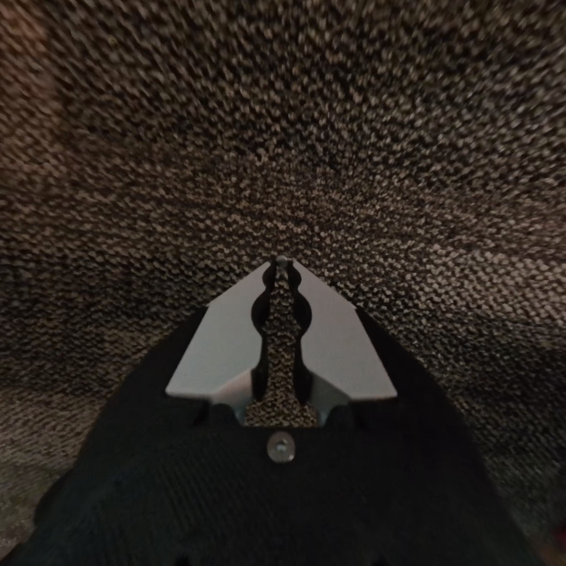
From the camera's viewpoint, is point [373, 360] closer in than point [463, 208]? Answer: Yes.
Of the two, point [80, 376] and point [245, 153], which one is farther back? Answer: point [80, 376]
What is the distance between the camera and point [53, 251]? Report lengths in millimetres. Leave out the unit. Answer: 191
